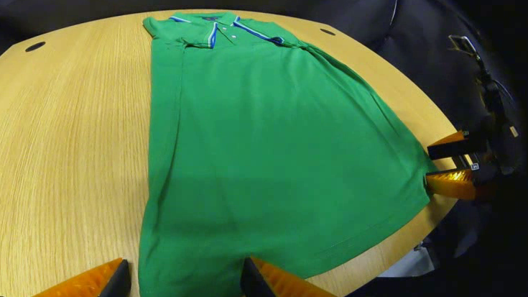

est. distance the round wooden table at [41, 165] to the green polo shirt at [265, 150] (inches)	7.6
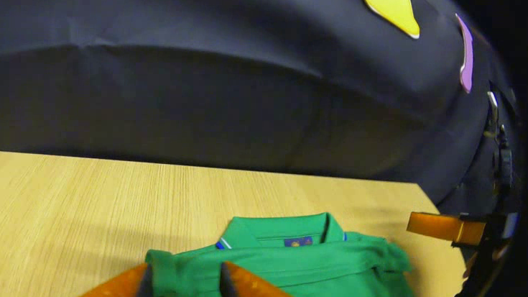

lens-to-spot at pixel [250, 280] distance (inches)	4.5
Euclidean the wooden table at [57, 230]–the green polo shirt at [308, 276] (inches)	10.3
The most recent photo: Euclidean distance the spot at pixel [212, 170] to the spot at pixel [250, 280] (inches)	8.5
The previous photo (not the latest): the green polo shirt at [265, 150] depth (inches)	7.6
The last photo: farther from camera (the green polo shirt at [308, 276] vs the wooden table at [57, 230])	green polo shirt
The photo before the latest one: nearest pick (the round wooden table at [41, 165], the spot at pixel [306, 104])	round wooden table at [41, 165]
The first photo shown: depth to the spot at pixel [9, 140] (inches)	4.8
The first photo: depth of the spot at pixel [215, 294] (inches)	4.3
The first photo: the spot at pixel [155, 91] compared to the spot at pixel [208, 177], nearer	spot at pixel [208, 177]
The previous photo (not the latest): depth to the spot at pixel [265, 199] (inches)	6.4
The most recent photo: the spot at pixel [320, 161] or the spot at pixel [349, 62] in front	spot at pixel [349, 62]
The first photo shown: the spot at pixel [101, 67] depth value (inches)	9.3
